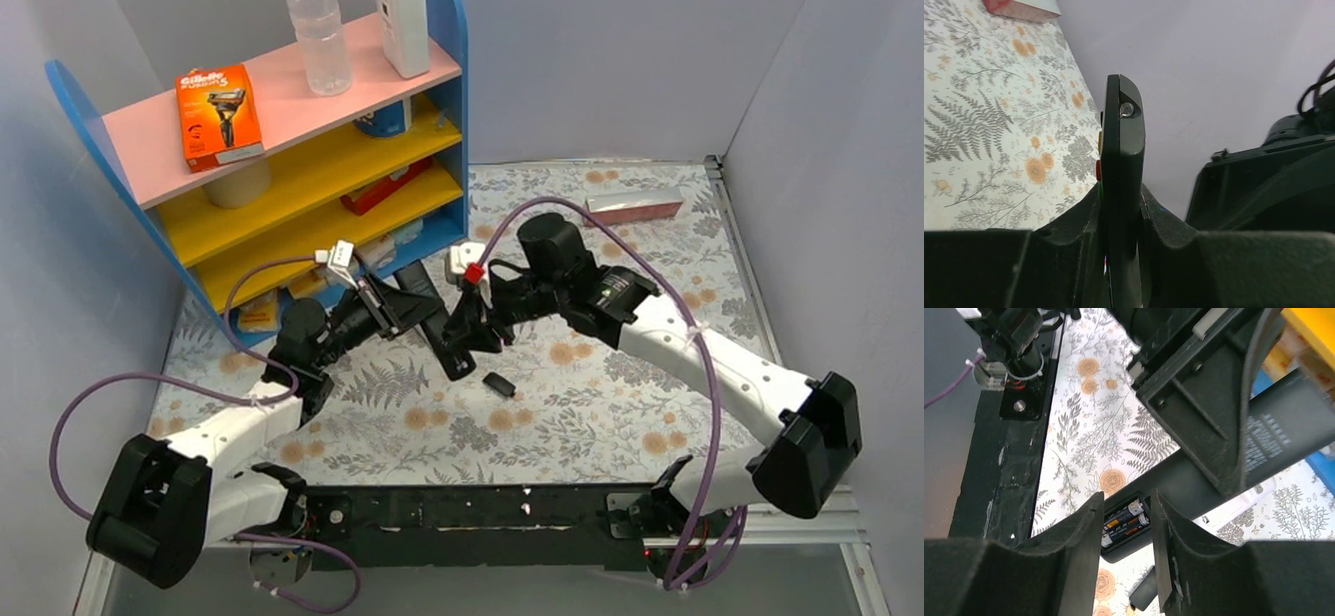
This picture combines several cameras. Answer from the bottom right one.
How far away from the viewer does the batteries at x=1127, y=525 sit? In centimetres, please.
17.9 centimetres
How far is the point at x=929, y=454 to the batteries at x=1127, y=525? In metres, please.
0.400 metres
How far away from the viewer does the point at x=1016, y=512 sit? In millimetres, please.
379 millimetres
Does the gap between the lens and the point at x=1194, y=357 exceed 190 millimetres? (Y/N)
N
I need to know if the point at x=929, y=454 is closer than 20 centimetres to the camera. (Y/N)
N
